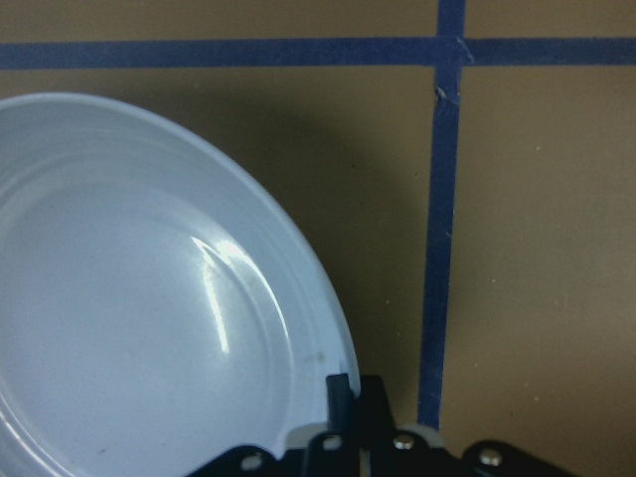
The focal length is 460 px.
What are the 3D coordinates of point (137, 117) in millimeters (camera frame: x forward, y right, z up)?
(144, -59, 37)

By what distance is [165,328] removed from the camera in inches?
6.81

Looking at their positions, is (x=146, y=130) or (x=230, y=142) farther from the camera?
(x=230, y=142)

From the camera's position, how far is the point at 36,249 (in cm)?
16.7

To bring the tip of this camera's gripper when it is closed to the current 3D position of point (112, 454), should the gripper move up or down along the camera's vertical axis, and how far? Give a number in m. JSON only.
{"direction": "down", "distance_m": 0.031}

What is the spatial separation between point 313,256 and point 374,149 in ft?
0.168

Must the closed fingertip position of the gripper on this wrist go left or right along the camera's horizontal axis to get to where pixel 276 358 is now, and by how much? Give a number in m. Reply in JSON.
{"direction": "left", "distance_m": 0.028}

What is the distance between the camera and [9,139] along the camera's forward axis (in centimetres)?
14.8

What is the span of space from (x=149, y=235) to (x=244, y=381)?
0.065 m

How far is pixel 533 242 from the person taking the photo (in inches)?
7.23

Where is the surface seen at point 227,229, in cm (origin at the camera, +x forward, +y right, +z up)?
(16.1, -3.4, 0.2)

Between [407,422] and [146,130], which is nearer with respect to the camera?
[146,130]

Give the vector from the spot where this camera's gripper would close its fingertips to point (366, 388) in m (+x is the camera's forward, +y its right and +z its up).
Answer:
(-0.013, 0.003, 0.011)

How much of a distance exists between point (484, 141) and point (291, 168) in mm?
75

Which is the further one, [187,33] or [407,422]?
[407,422]

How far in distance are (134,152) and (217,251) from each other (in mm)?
43

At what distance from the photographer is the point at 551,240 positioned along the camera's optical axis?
18.3 cm

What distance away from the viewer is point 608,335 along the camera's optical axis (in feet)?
0.624

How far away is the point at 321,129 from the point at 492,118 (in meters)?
0.065

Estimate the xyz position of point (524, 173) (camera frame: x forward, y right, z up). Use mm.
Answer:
(178, 78, 24)

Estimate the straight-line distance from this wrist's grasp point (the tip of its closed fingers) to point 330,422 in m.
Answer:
0.034

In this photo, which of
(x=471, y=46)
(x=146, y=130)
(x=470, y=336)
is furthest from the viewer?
(x=470, y=336)

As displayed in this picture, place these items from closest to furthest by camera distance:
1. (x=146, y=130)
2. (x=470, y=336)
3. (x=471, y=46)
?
(x=146, y=130), (x=471, y=46), (x=470, y=336)

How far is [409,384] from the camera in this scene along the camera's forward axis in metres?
0.198

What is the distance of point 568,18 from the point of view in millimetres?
166

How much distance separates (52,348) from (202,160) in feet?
0.321

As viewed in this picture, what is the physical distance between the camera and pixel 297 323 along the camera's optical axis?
167mm
